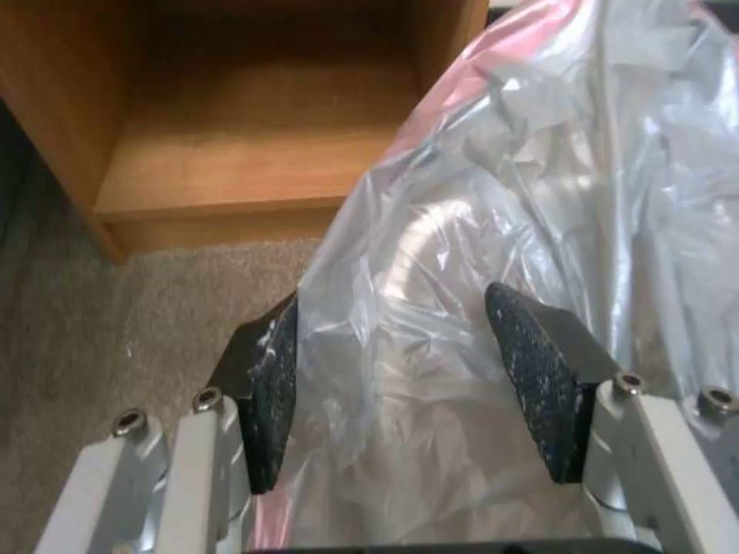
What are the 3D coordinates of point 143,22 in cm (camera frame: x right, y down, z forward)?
(-30.7, -26.2, 50.2)

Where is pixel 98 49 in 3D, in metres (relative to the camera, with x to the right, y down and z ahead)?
(-0.298, -0.189, 0.405)

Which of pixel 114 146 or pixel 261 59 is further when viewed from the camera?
pixel 261 59

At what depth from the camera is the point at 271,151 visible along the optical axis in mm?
442

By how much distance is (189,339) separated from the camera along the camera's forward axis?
408 millimetres

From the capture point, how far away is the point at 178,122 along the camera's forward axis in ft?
1.485

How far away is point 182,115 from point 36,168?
0.699ft

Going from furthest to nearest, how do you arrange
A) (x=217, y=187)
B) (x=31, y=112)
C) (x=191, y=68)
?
1. (x=191, y=68)
2. (x=217, y=187)
3. (x=31, y=112)

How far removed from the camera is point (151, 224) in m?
0.421

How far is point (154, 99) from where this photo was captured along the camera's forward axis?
0.466 meters

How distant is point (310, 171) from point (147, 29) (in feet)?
0.981

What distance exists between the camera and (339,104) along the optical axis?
480 mm

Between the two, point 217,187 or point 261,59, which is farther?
point 261,59

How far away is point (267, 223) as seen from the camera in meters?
0.443

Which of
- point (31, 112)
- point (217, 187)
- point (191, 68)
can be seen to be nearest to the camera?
point (31, 112)

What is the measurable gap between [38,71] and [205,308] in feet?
0.716

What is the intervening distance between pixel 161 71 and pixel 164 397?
32.1 cm

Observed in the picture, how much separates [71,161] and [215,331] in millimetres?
187

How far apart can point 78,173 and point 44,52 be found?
0.083 m

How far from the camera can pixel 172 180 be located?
1.371 feet

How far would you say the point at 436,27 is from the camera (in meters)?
0.422

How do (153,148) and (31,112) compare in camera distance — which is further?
(153,148)

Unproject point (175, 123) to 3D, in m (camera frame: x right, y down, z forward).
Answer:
(-0.235, -0.142, 0.451)
